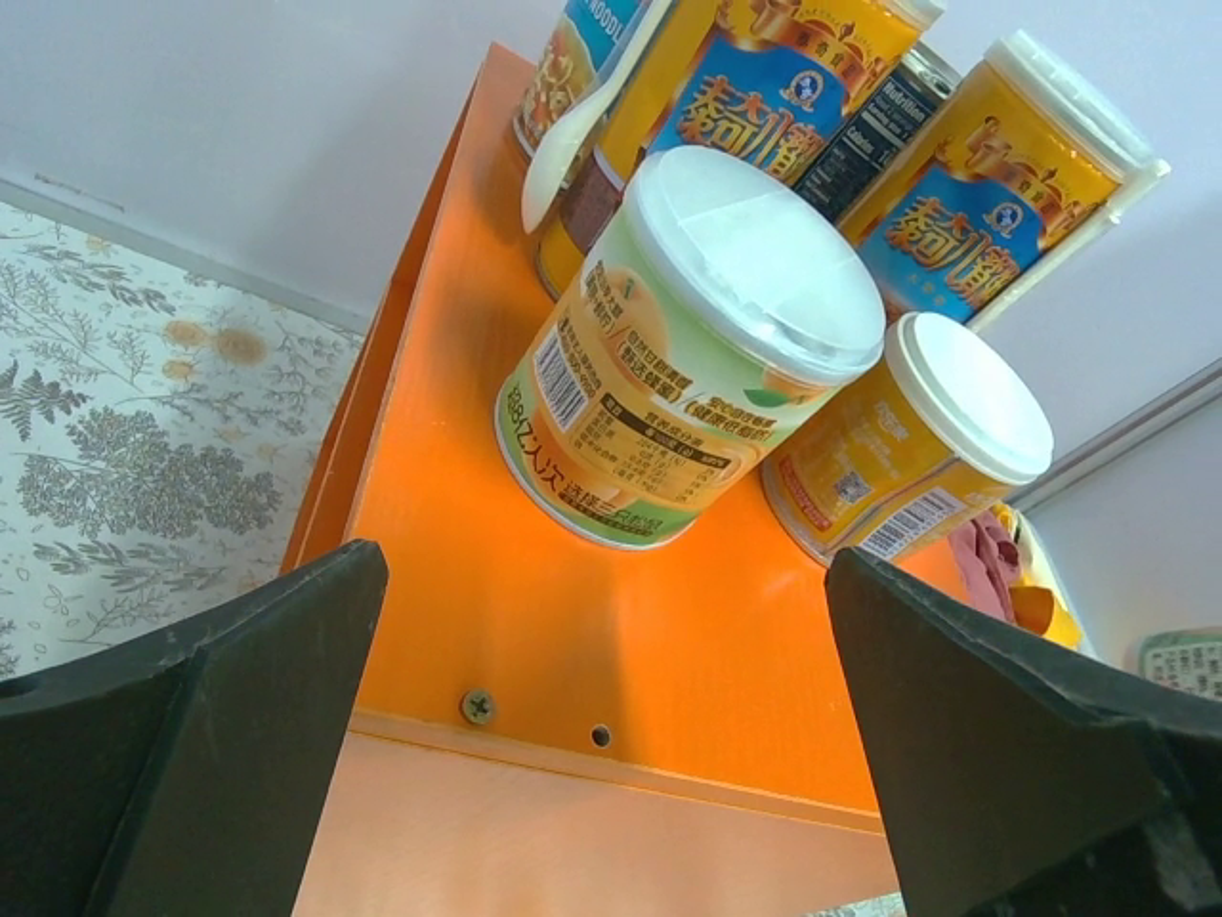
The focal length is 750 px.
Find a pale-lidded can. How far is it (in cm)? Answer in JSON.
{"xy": [718, 314], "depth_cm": 15.7}
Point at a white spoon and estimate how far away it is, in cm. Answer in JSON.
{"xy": [562, 142], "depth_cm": 24.6}
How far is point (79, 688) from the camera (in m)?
0.08
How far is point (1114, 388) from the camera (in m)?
0.83
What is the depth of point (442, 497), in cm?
19.5
